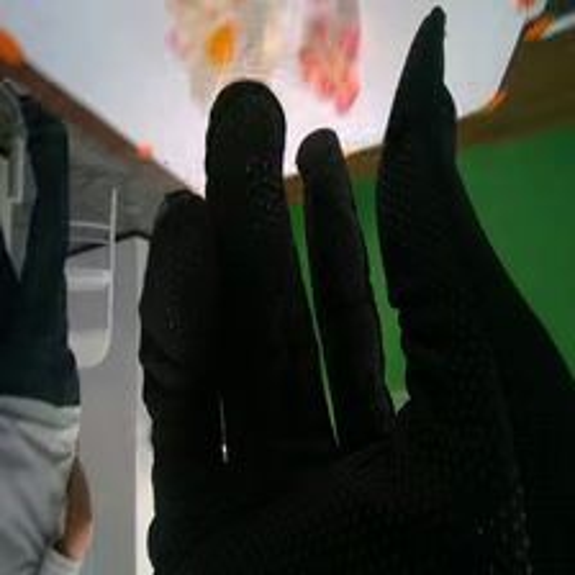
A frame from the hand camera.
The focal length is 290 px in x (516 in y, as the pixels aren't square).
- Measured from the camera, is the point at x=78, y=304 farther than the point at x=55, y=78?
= Yes
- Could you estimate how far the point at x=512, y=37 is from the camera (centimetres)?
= 19.9
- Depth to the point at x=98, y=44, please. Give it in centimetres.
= 17.5
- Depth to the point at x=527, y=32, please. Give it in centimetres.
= 19.6
